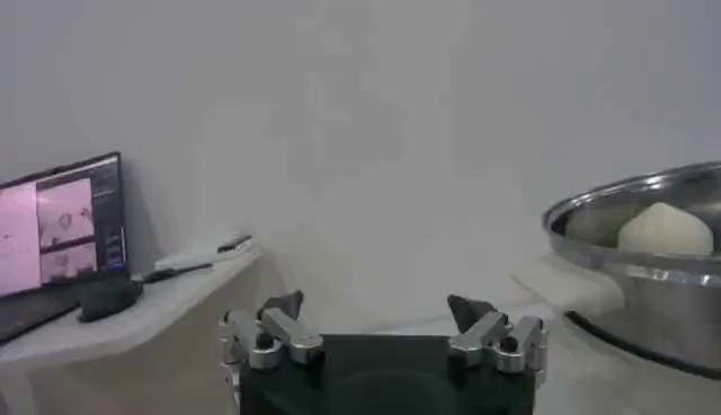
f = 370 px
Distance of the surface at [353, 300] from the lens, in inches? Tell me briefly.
28.0 inches, roughly.
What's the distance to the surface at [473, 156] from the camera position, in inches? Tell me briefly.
24.9 inches.
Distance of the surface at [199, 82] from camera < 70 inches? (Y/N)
Y.
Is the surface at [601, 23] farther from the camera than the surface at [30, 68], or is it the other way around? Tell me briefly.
That would be the surface at [30, 68].
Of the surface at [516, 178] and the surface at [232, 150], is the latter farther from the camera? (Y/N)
Y.
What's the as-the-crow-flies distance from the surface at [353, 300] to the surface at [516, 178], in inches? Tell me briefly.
About 14.5 inches apart.
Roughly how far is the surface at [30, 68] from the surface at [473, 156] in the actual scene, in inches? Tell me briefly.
Somewhere around 36.5 inches.
